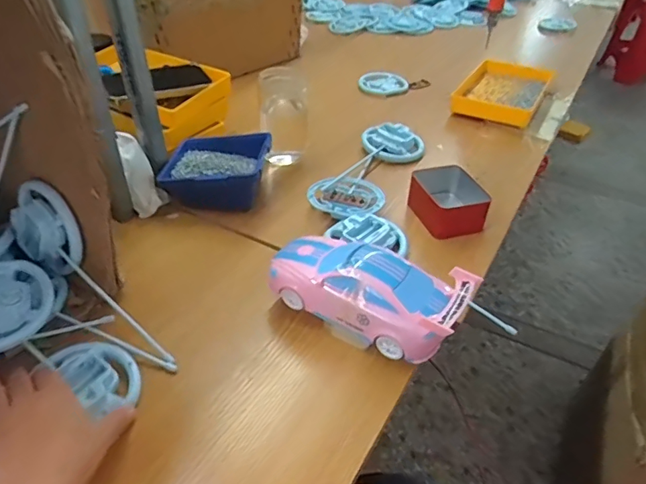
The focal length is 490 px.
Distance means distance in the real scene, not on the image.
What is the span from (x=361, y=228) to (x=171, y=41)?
55.1cm

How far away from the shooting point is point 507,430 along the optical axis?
3.953ft

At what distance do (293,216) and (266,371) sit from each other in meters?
0.239

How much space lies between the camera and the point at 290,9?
105.9 cm

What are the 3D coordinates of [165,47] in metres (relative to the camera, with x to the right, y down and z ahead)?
(-0.289, -0.356, 0.888)

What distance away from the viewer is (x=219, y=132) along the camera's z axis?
789 millimetres

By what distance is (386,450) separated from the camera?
1.156 meters

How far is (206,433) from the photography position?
445 millimetres

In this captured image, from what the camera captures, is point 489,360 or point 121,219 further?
point 489,360

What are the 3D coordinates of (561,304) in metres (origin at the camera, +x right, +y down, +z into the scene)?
(0.698, 0.183, 1.433)

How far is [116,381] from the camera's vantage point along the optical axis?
17.52 inches

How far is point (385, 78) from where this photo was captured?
3.199ft

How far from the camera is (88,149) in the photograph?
453 millimetres

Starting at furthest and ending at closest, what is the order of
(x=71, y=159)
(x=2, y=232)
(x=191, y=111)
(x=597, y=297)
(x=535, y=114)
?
(x=597, y=297) → (x=535, y=114) → (x=191, y=111) → (x=2, y=232) → (x=71, y=159)

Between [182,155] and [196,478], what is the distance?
0.446m

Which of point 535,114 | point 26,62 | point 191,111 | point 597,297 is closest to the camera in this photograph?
point 26,62

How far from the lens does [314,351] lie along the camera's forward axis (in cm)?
51.0

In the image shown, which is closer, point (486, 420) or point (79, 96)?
point (79, 96)

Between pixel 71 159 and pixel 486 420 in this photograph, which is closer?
pixel 71 159

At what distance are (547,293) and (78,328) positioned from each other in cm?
133.6

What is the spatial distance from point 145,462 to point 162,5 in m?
0.748

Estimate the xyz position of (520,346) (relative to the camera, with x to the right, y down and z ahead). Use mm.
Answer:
(548, 290, 1363)

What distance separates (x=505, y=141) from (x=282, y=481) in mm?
648
